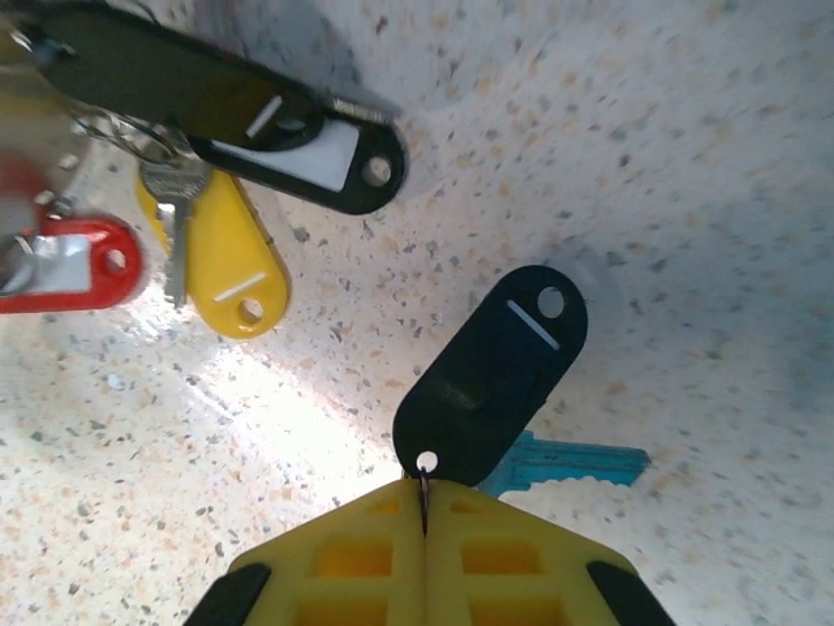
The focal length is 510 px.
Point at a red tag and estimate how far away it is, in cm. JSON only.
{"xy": [72, 261], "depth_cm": 12.0}
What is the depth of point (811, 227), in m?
0.108
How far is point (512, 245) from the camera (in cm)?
11.4
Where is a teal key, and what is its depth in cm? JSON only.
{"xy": [574, 462], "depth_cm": 11.7}
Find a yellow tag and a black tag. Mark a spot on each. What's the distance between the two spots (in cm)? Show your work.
Yellow tag: at (237, 268), depth ≈ 11.9 cm
Black tag: at (494, 372), depth ≈ 9.9 cm
Offset across the image ≈ 6.1 cm
Depth offset = 11.9 − 9.9 = 2.0 cm
Total distance = √(offset across the image² + depth offset²) = √(6.1² + 2.0²) = 6.4 cm
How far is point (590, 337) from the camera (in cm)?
11.6
